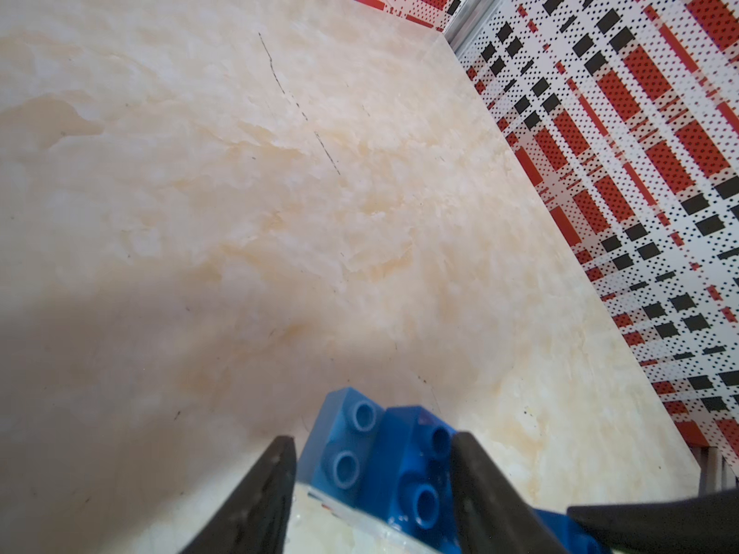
(1) So how far away from us is the surface at (30, 115) in this picture? Answer in m. A rough figure will do.
Solution: Around 0.16 m
(2) So how far away from us is the surface at (450, 511) in this picture? Answer in m. A rough figure will do.
Solution: Around 0.10 m
(3) So how far away from us is the surface at (200, 468) in this picture? Answer in m. A rough figure will do.
Solution: Around 0.15 m
(4) So how far away from us is the surface at (735, 172) in this picture? Answer in m. A rough figure will do.
Solution: Around 0.37 m
(5) So how far away from us is the surface at (464, 151) in this picture? Answer in m. A rough figure will do.
Solution: Around 0.40 m
(6) So how far away from us is the surface at (527, 525) in this picture? Answer in m. A rough figure will do.
Solution: Around 0.06 m
(7) What's the distance from my viewpoint to the surface at (425, 310)? Answer in m. A rough figure will do.
Solution: Around 0.26 m
(8) Estimate the true distance between the surface at (450, 511) and the surface at (425, 310). Answer in m. A rough figure will do.
Solution: Around 0.17 m
